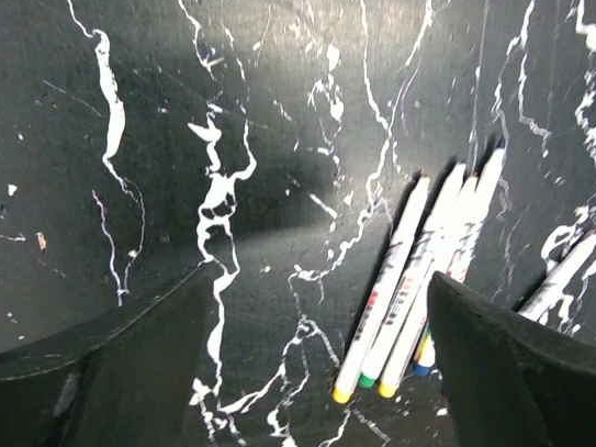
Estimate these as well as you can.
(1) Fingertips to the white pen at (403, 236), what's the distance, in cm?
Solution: 8.1
